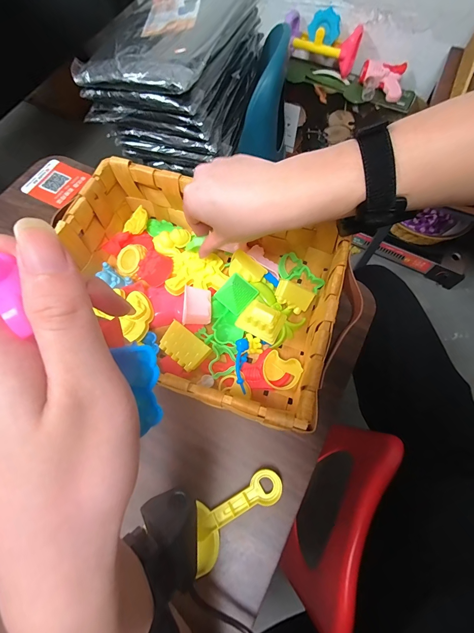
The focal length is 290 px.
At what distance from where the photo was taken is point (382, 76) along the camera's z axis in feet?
3.110

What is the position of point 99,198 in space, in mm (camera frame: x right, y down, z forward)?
(-171, -146, 357)

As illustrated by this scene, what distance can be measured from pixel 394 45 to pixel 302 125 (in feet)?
1.151

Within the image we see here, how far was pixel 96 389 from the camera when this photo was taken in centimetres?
10.5

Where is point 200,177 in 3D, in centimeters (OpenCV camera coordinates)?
(-3.3, -12.8, 26.5)

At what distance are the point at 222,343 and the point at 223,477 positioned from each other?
0.145m

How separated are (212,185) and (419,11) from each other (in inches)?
45.18

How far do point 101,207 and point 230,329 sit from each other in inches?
8.93

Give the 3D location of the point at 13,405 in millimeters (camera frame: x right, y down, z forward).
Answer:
(-72, 29, 93)

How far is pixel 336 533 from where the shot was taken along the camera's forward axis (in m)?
0.365

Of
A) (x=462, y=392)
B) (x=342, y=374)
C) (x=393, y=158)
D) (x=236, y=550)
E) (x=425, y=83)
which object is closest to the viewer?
(x=393, y=158)

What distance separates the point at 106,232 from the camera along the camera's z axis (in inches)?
15.59

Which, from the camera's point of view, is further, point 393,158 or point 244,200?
point 244,200

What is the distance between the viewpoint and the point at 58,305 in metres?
0.101

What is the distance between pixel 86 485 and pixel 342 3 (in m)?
1.373

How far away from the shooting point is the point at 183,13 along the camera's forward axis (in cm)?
75.1

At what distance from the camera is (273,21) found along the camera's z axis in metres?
1.017

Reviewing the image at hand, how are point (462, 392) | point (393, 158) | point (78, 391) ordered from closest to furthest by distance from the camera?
point (78, 391) → point (393, 158) → point (462, 392)

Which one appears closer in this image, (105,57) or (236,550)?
(236,550)

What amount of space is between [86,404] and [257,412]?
0.167 m

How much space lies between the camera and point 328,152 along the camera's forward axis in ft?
0.743

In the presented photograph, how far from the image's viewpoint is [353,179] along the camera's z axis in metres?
0.215
